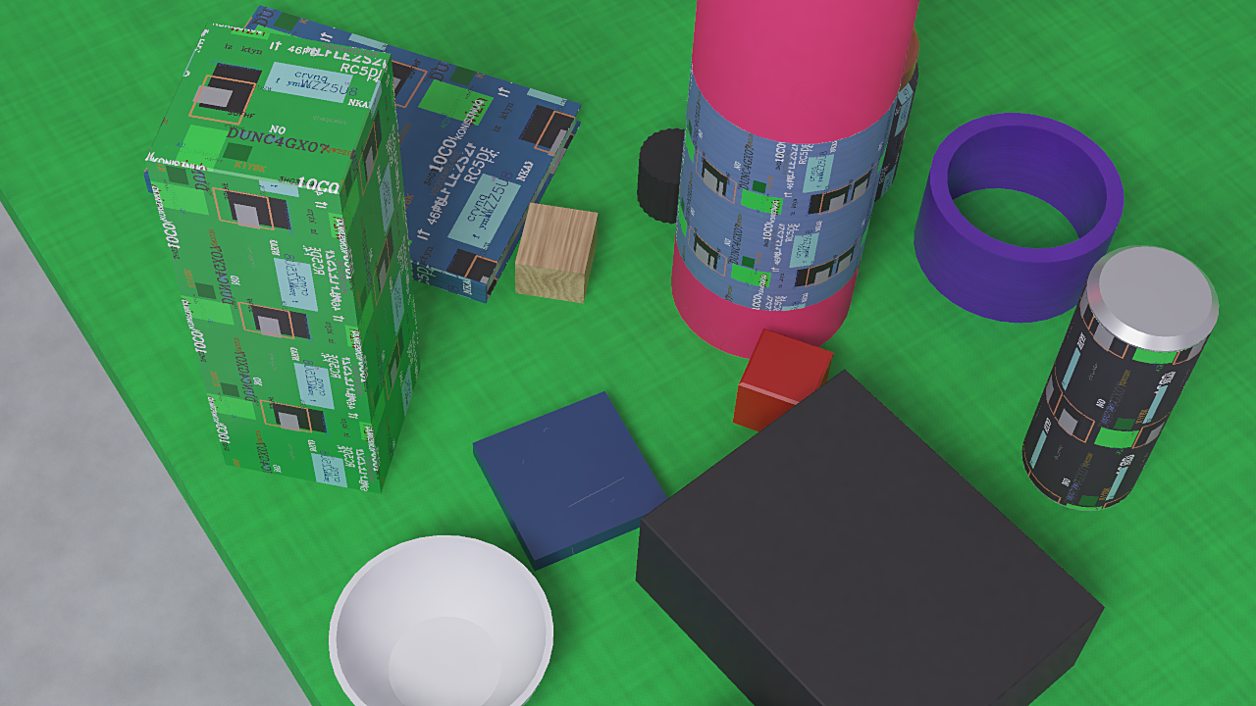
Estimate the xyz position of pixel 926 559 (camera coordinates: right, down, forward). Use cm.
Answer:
(12.2, 8.4, 77.2)

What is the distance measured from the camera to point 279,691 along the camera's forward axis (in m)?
1.57

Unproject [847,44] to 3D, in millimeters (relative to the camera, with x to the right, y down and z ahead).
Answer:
(84, -118, 721)

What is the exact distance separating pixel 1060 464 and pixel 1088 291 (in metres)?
0.10

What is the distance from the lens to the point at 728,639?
2.542 ft

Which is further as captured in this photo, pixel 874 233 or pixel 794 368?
pixel 874 233

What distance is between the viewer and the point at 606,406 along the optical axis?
2.833 ft

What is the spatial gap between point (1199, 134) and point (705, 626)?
402 millimetres

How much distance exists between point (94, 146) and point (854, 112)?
16.12 inches

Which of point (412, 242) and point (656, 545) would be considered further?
point (412, 242)

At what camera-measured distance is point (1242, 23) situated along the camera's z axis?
3.390ft

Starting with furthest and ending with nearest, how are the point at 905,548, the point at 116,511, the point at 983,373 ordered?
1. the point at 116,511
2. the point at 983,373
3. the point at 905,548

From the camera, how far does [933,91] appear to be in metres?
1.00

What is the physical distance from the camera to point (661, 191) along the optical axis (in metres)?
0.92

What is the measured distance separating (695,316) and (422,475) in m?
0.15

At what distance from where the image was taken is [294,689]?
5.143 feet

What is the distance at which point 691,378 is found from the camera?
88.6 centimetres
